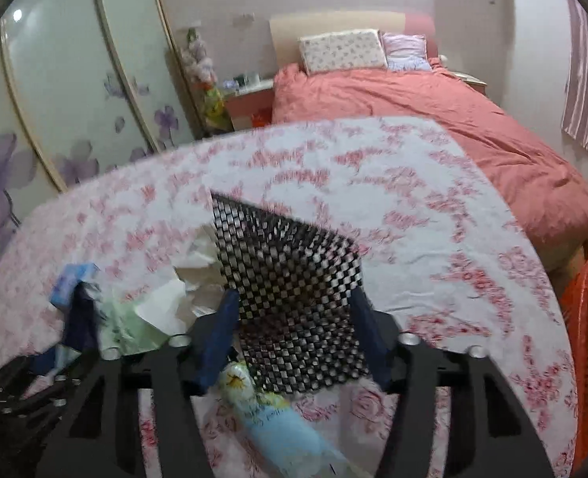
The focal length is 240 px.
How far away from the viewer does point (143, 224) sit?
23.9 centimetres

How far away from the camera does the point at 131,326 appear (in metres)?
0.128

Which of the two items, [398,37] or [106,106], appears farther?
[398,37]

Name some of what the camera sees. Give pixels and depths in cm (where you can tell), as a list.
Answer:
- pale blue tube (272, 422): 9.2 cm
- red-covered bed (435, 117)

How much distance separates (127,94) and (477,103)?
2148mm

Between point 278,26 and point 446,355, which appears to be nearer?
point 446,355

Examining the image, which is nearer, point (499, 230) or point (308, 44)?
point (499, 230)

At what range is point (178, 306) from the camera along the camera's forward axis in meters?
0.144

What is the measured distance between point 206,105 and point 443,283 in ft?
7.283

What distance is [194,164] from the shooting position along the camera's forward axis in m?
0.307

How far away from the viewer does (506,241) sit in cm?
15.0

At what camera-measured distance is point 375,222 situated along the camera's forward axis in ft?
0.615

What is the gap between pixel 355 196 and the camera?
21.0cm

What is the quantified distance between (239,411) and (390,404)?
7.9 cm

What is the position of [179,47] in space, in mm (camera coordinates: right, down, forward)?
(-983, -1611, 1429)

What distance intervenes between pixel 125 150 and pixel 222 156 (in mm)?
1316

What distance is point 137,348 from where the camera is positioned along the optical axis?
0.122 meters

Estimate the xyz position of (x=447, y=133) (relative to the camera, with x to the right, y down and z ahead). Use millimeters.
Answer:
(214, -145, 270)
